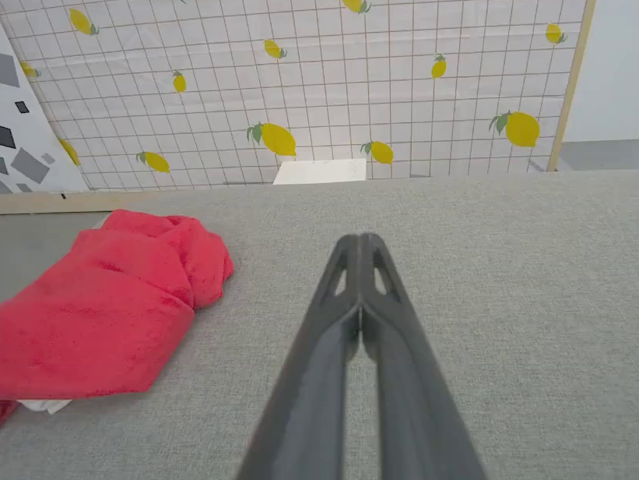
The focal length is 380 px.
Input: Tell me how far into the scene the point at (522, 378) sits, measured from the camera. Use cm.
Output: 22.5 cm
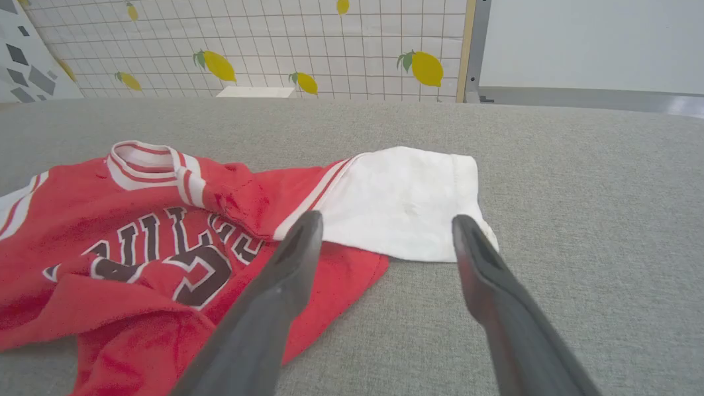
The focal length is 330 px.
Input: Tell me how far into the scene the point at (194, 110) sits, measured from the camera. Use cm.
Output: 40.5 cm
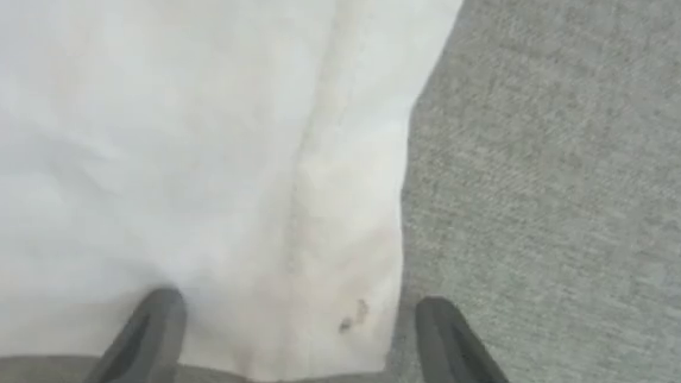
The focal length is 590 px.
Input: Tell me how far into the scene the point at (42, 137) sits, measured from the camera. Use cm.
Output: 9.1 cm
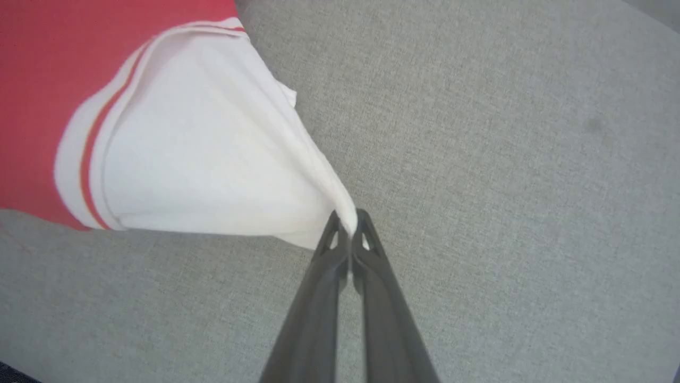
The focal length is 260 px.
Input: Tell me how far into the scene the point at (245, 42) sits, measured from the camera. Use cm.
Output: 17.8 cm
